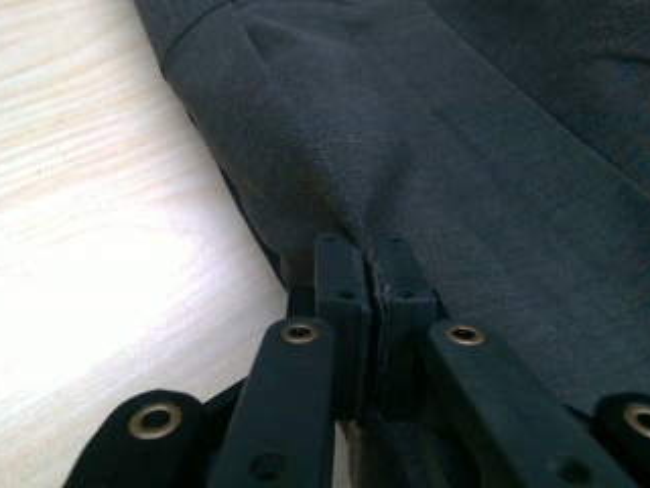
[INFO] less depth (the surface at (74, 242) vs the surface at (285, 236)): the surface at (285, 236)
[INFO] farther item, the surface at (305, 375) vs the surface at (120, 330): the surface at (120, 330)
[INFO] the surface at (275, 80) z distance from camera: 5.8 inches
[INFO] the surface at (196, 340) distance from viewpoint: 5.8 inches
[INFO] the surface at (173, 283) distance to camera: 6.2 inches
